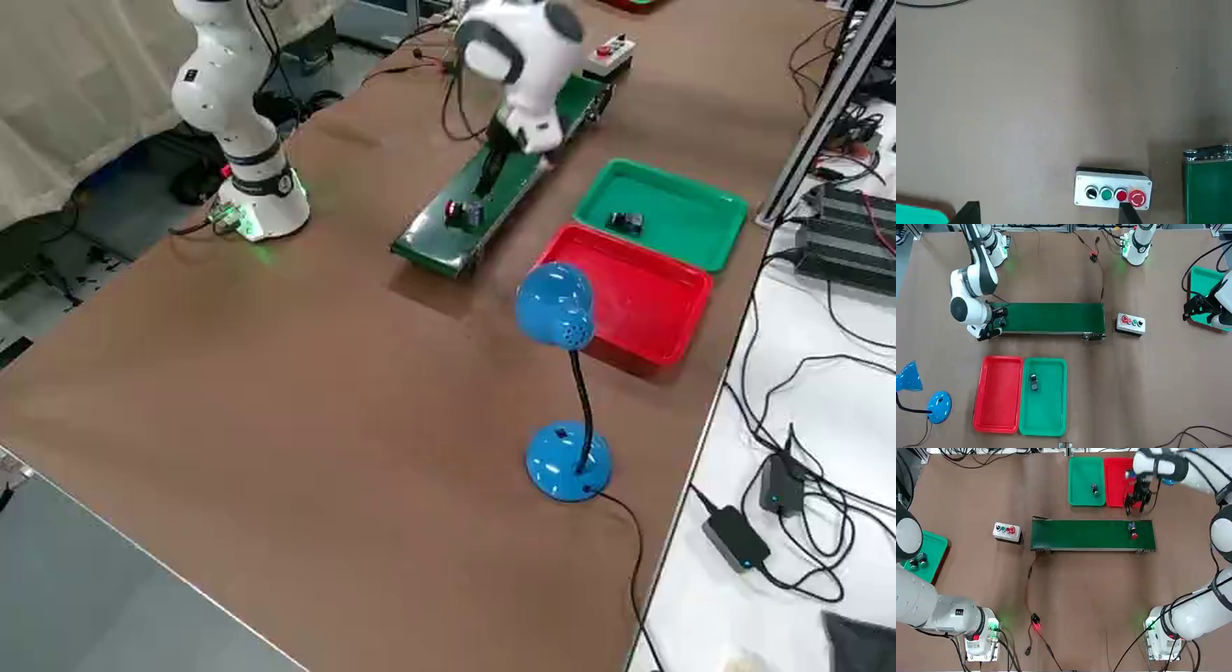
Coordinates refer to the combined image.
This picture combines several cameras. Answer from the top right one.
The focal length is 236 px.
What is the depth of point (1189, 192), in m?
0.530
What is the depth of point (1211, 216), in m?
0.534
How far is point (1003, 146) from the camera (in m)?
0.586
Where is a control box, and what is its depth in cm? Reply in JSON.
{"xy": [1111, 181], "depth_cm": 52.6}
